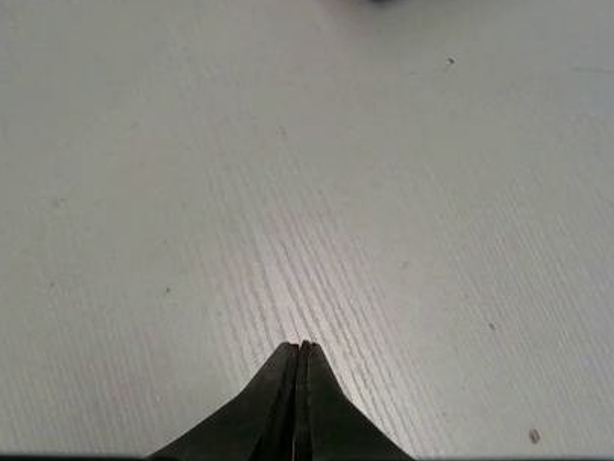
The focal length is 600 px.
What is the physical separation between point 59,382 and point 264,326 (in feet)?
0.310

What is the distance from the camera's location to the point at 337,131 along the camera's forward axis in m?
0.320

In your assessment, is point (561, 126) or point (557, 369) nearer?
point (557, 369)

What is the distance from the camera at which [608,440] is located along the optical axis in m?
0.270

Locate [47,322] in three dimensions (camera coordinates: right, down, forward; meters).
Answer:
(-0.119, 0.042, 0.272)

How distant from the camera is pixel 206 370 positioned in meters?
0.268

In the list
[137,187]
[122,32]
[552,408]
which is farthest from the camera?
[122,32]

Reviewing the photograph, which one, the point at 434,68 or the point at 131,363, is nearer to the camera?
the point at 131,363

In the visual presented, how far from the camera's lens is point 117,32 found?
1.090 feet

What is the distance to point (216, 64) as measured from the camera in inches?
12.98

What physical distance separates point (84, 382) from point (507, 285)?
0.680 ft

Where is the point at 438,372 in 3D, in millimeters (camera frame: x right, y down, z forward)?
(63, 68, 276)

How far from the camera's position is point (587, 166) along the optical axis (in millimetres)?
325

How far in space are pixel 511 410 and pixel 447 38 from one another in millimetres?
209

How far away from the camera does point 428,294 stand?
290 millimetres

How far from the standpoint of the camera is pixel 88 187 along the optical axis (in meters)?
0.298

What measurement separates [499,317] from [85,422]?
0.200 meters

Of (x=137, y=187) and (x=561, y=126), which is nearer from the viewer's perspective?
(x=137, y=187)

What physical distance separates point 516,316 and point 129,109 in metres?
0.223

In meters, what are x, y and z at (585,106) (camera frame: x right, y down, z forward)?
(0.158, -0.070, 0.339)

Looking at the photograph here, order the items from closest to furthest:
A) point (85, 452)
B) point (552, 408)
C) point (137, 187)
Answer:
point (85, 452), point (552, 408), point (137, 187)

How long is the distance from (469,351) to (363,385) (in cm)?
5.5

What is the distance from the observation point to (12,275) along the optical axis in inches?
10.96
